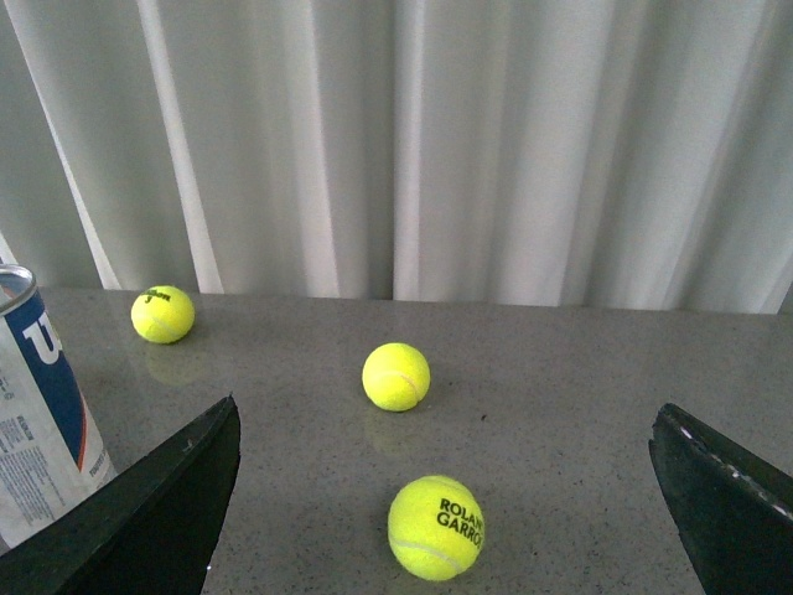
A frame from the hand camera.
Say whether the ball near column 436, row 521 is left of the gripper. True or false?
False

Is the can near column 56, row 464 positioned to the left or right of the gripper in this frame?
left

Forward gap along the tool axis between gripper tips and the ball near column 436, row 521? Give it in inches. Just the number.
5.2

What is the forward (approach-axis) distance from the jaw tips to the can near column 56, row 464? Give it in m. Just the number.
0.133

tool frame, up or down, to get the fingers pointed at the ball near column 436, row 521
down

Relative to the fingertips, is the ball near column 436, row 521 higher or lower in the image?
Lower

